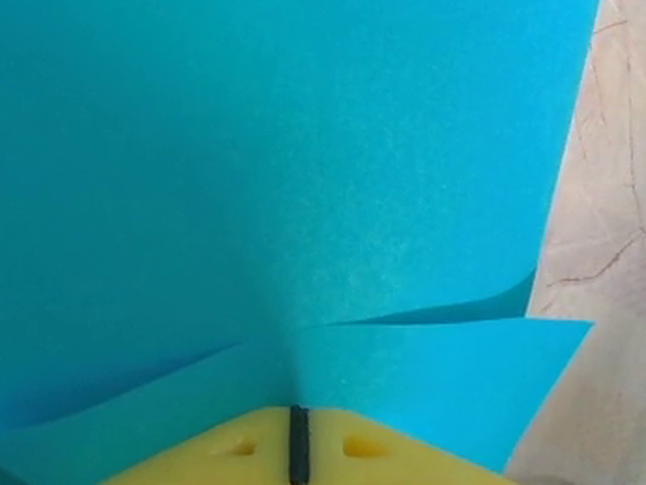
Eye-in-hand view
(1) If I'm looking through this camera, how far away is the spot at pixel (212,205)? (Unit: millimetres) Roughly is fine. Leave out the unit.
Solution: 75
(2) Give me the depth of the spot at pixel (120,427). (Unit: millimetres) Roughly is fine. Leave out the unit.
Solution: 78
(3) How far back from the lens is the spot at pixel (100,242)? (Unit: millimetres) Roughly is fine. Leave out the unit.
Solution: 68
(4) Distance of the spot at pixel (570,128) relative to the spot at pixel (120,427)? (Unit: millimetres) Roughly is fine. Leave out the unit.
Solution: 82
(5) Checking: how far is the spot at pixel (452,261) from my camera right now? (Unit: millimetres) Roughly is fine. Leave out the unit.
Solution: 108
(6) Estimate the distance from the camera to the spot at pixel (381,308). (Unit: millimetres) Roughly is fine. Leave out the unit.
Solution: 101
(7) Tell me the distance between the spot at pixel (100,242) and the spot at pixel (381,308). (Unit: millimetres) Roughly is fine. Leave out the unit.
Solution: 44
